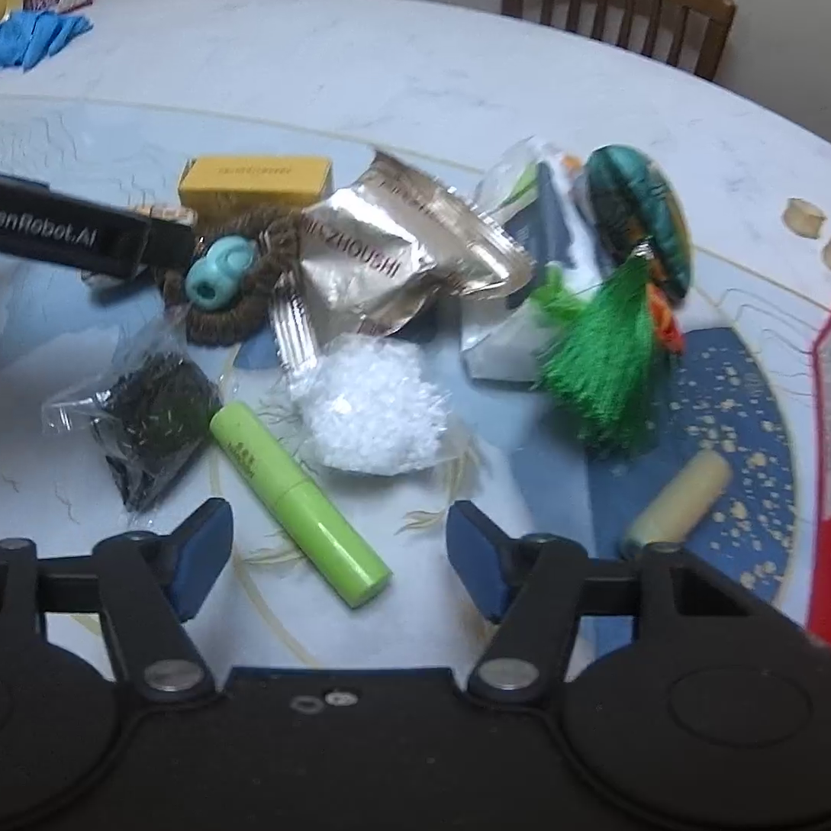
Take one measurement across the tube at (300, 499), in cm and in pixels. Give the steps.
Physical size ≈ 1.8 cm
Opposite edges: (275, 522), (316, 486)
Apparent size = √((316 - 275)² + (522 - 486)²) = 55 px
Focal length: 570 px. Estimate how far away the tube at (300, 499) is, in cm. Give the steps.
Distance from the camera = focal length · physical size / apparent size = 570 · 1.8 / 55 = 18.7 cm
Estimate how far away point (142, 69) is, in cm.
42.0
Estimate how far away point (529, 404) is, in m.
0.21
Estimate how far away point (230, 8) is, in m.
0.51
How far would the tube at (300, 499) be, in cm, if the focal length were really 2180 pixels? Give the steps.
Distance from the camera = focal length · physical size / apparent size = 2180 · 1.8 / 55 = 71.3 cm
